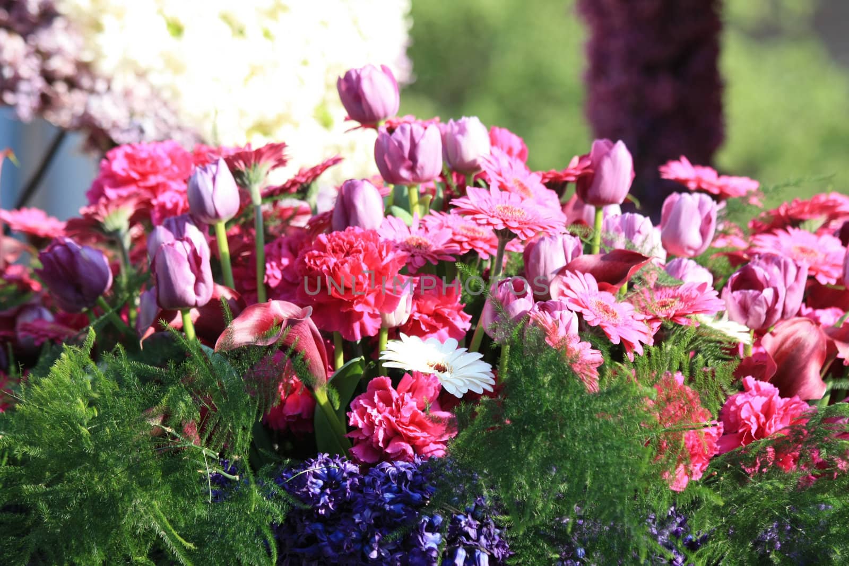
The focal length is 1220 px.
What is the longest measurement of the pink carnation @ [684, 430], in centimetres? Around 6.8 centimeters, longest side.
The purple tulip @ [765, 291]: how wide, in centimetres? The purple tulip @ [765, 291]: about 6.2 centimeters.
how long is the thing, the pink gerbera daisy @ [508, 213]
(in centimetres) About 7.6 centimeters.
